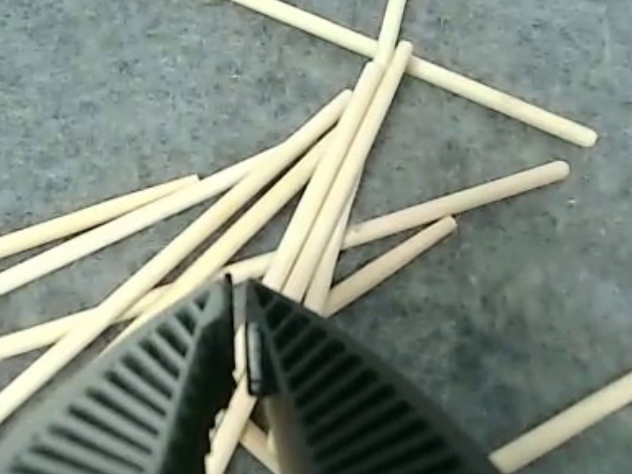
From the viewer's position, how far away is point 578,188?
185mm

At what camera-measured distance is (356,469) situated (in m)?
0.087

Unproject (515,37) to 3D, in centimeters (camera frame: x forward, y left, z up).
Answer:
(20.3, -5.4, 5.4)

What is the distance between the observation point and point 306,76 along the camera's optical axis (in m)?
0.194

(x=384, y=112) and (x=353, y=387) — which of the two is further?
(x=384, y=112)

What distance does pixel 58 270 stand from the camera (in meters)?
0.168

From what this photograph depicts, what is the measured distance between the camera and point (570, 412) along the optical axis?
16.4cm

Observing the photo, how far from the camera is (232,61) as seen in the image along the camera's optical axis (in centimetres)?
19.2

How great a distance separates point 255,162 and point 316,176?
15mm

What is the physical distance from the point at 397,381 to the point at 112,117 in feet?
0.382

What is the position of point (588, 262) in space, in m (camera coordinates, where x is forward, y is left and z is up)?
(0.179, -0.064, -0.006)

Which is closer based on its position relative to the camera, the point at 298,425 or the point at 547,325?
the point at 298,425

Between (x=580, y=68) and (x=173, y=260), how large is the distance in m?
0.118

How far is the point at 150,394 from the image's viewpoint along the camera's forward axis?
0.100 meters

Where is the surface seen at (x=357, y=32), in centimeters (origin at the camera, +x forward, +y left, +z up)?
(20.0, -1.1, 5.5)

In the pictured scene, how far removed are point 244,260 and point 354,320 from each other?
0.093 feet

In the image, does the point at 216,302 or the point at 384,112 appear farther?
the point at 384,112

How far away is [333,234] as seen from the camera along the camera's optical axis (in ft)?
0.568

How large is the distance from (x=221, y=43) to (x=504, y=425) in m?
0.116

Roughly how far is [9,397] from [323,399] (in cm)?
8.5

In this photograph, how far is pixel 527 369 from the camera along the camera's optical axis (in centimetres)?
16.9
